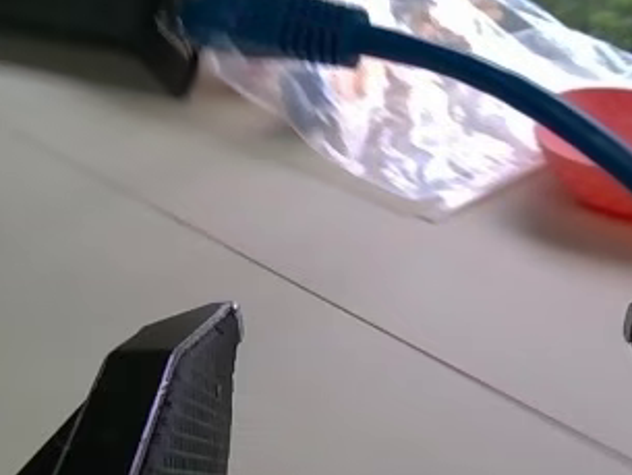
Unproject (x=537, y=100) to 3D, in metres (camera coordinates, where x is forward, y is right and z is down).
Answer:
(0.133, 0.036, -0.022)

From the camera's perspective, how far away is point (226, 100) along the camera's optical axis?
55.6 centimetres

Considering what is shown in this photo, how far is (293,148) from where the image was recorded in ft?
1.604

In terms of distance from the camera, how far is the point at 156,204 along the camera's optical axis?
0.434 metres

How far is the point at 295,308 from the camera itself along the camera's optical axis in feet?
1.120

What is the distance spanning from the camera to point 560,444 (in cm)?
25.5

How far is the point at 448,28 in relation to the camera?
1.802 feet

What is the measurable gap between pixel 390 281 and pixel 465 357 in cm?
6.8

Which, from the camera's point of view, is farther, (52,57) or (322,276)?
(322,276)

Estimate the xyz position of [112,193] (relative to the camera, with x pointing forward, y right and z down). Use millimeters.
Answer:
(447, -108, -23)

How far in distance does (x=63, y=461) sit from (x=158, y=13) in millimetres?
86

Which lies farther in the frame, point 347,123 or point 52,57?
point 347,123

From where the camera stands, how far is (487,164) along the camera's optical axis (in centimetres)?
45.8

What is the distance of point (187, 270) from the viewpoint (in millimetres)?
372

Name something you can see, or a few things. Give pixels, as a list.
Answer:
- cable (558, 113)

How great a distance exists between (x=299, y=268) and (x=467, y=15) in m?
0.269

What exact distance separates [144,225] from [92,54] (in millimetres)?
283

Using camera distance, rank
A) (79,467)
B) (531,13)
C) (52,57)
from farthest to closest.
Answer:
(531,13), (52,57), (79,467)
